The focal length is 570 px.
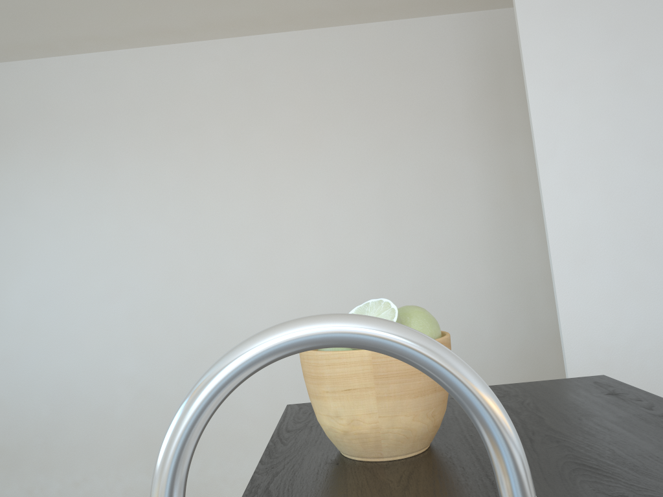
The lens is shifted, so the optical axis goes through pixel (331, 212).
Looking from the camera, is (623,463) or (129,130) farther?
(129,130)

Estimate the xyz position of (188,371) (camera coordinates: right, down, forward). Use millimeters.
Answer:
(-826, 918, 3299)

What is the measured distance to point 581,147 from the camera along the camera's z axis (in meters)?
2.01

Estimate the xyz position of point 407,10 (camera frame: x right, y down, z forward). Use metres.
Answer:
(0.45, -1.19, 3.38)

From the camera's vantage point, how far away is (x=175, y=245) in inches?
133

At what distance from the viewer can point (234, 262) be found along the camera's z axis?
3362 millimetres

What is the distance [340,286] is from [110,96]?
71.5 inches

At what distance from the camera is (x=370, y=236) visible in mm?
3354

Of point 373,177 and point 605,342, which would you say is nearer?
point 605,342

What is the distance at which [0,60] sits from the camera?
352 cm

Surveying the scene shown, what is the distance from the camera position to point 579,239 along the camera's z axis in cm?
197

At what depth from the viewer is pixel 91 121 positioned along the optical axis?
3.49 metres

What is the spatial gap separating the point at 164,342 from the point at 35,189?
1213 millimetres

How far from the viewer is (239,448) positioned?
324 centimetres

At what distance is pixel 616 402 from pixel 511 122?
2.74m

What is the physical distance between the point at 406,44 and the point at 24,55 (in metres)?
2.33

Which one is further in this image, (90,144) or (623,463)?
(90,144)

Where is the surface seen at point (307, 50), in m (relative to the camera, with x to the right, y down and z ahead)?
(-0.14, -0.99, 3.49)

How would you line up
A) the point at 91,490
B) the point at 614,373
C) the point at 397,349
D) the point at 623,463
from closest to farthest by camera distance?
the point at 397,349 < the point at 623,463 < the point at 614,373 < the point at 91,490

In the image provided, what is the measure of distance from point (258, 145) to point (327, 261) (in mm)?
803

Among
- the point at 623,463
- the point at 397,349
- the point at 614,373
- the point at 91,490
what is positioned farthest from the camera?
the point at 91,490

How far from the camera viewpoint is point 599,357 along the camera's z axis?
193 cm

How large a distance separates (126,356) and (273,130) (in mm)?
1578
